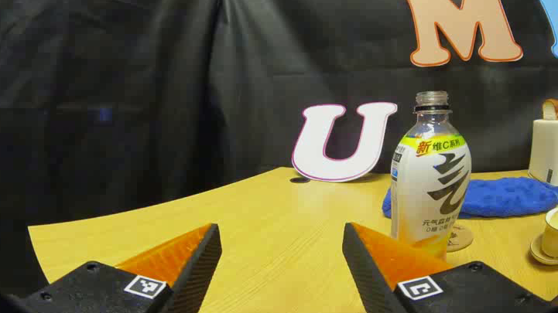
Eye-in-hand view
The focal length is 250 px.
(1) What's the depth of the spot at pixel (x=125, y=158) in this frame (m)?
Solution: approximately 0.651 m
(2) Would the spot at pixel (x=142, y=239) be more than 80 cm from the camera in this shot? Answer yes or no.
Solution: no
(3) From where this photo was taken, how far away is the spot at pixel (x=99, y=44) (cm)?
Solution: approximately 50.9 cm
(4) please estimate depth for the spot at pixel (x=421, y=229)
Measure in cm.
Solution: approximately 16.6 cm
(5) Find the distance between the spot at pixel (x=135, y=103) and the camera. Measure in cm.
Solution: approximately 66.0 cm
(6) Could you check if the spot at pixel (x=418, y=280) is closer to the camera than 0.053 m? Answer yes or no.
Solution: no
